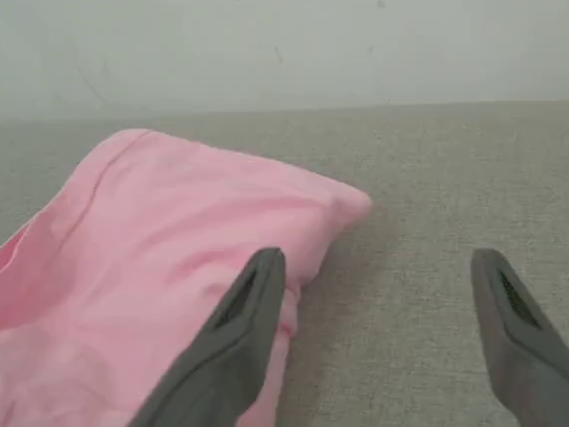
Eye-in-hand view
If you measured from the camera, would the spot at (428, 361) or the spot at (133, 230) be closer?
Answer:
The spot at (428, 361).
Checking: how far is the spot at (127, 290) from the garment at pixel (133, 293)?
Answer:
0.2 inches.
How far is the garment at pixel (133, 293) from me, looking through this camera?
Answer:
10.2 inches.
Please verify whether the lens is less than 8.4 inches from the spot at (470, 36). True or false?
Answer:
False.
